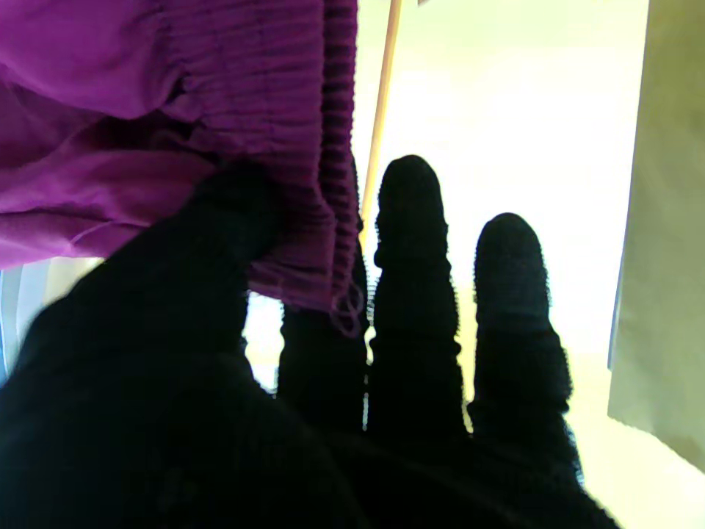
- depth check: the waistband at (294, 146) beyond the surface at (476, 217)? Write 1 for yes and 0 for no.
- 0
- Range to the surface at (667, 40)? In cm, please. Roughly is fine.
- 16 centimeters
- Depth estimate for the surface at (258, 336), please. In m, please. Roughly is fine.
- 0.53 meters
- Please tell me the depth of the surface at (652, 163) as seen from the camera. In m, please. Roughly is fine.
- 0.17 meters
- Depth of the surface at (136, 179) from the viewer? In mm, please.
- 116 millimeters
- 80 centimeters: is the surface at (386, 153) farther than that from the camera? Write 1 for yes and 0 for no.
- 0
